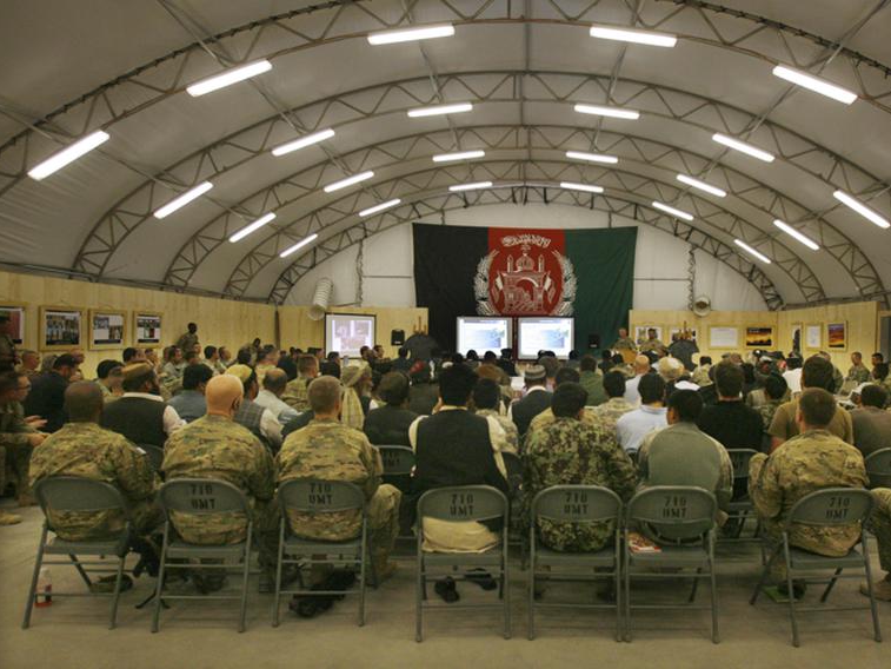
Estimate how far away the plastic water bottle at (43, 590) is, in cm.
345.9
